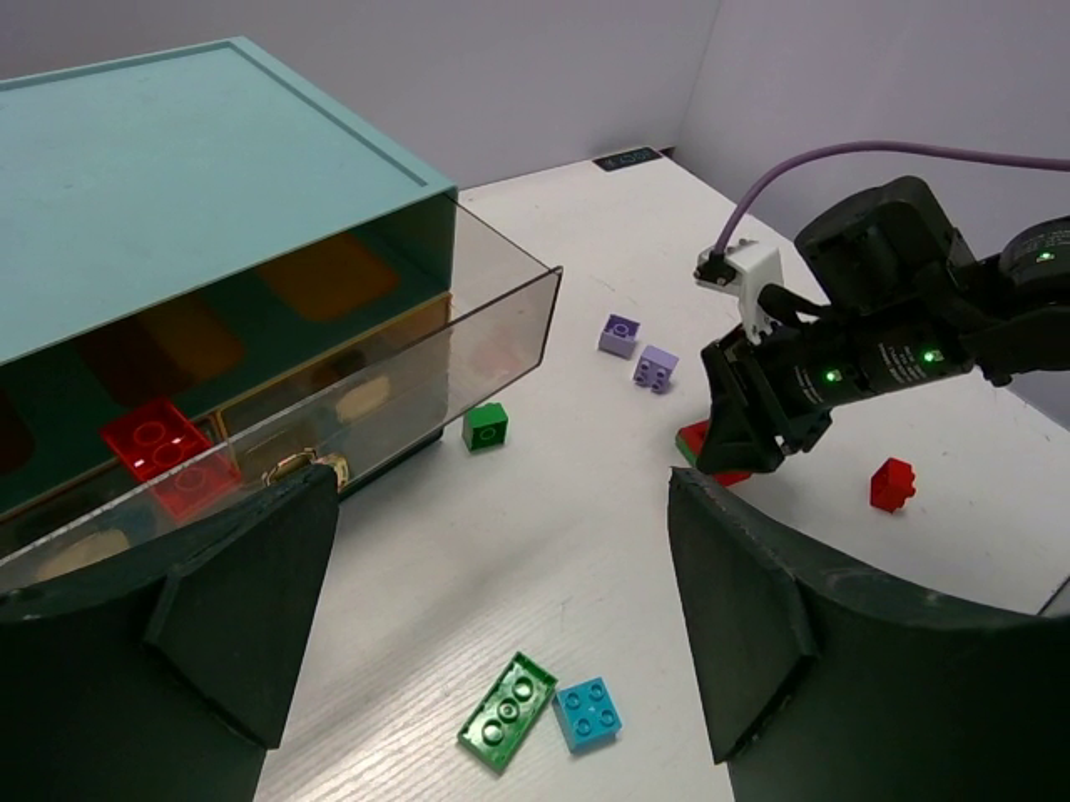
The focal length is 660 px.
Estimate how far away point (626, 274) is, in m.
0.731
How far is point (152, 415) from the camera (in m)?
0.304
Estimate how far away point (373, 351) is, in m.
0.404
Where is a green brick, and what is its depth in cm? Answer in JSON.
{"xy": [499, 722], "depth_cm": 39.3}
